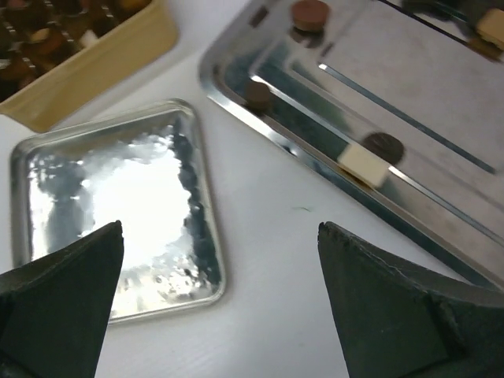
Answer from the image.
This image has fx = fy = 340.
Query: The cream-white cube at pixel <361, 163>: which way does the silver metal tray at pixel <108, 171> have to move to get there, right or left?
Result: Right.
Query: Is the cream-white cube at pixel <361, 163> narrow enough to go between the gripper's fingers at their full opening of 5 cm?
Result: Yes.
